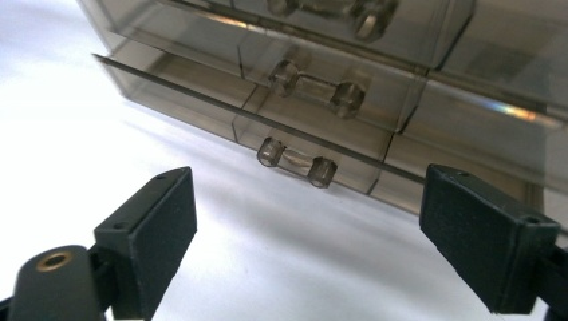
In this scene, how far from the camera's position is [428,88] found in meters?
0.093

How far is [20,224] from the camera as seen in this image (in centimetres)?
13.5

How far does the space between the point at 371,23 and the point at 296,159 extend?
7.7 centimetres

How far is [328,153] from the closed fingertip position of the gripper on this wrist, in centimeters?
3.0

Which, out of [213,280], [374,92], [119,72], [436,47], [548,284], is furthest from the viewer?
[119,72]

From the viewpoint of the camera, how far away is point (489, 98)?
86 millimetres

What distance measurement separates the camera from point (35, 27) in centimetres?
20.5

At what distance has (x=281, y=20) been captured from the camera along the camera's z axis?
95 mm

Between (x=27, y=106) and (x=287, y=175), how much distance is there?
0.159m

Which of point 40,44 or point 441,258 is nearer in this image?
point 441,258

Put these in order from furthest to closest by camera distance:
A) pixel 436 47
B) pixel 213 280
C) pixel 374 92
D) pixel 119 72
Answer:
1. pixel 119 72
2. pixel 213 280
3. pixel 374 92
4. pixel 436 47

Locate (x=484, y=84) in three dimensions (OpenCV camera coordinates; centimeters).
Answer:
(5.8, -2.2, 8.4)

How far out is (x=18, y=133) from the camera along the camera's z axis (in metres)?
0.161

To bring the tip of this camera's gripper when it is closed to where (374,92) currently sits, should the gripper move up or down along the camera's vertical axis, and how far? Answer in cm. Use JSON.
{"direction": "up", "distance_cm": 3.1}

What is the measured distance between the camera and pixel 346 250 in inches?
5.13

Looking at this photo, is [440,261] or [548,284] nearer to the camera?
[548,284]

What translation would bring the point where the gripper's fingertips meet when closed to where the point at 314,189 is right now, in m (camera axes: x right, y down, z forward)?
(0.006, 0.008, 0.033)

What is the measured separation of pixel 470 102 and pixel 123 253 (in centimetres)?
10.3

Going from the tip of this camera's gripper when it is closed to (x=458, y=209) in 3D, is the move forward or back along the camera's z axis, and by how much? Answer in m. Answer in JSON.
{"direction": "back", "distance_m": 0.038}

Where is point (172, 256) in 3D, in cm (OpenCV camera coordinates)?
(-3.0, 2.6, 7.7)

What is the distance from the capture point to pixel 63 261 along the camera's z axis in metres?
0.058

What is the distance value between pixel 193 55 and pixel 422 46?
0.095m

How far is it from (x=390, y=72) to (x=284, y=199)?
0.076m

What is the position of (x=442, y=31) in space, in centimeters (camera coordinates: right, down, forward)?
(4.3, -3.4, 7.7)

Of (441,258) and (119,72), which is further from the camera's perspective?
(119,72)

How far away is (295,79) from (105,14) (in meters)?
0.098

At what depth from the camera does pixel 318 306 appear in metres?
0.119
